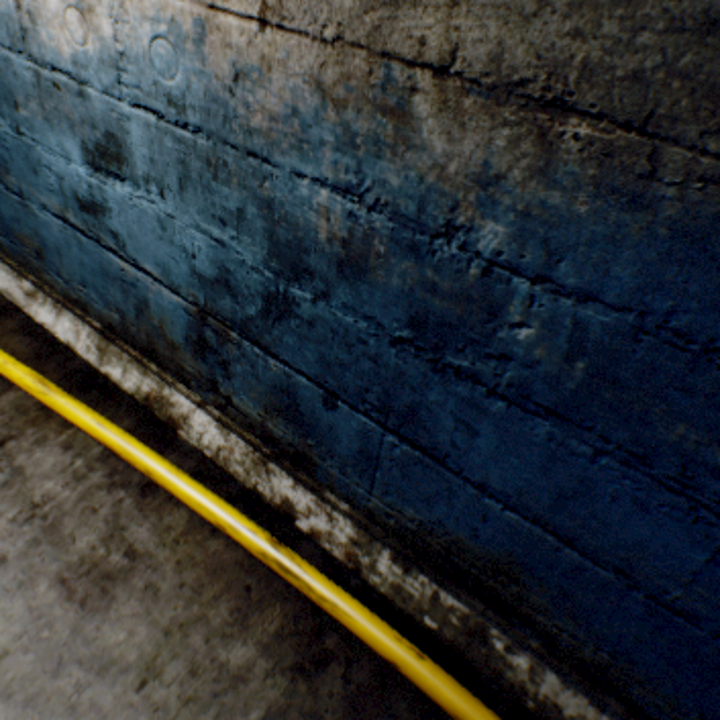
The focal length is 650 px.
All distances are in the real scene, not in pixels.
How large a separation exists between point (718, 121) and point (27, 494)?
2.25 m

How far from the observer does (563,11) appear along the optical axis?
988 mm

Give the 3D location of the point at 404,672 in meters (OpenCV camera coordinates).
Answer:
(0.11, 0.85, 2.02)

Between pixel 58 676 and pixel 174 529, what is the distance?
1.70ft

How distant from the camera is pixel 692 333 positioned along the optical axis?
1.20 metres

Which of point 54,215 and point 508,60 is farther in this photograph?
point 54,215

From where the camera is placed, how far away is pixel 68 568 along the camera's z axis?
2092 millimetres

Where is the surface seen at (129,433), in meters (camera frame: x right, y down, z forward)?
(-0.88, 0.27, 2.46)

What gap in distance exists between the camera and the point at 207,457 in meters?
2.42

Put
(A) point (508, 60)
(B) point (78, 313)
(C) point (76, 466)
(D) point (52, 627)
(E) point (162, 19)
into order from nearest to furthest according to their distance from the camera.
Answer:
(A) point (508, 60)
(E) point (162, 19)
(D) point (52, 627)
(C) point (76, 466)
(B) point (78, 313)

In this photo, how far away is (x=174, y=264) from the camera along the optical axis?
6.64 feet

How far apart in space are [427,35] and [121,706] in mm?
1853

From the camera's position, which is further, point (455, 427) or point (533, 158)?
point (455, 427)

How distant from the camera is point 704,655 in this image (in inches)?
64.3

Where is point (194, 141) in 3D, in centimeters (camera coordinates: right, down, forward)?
(-44, -58, 164)

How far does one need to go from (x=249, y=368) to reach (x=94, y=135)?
2.92 ft

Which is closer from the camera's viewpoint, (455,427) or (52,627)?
(455,427)

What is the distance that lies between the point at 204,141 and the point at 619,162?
1012 millimetres

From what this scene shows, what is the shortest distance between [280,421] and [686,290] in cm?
132

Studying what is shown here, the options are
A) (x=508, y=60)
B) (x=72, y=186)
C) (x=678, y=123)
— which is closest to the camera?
(x=678, y=123)

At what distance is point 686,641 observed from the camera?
1642 mm

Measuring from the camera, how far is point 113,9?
1.53 meters

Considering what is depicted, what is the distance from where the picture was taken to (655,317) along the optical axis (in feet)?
3.99
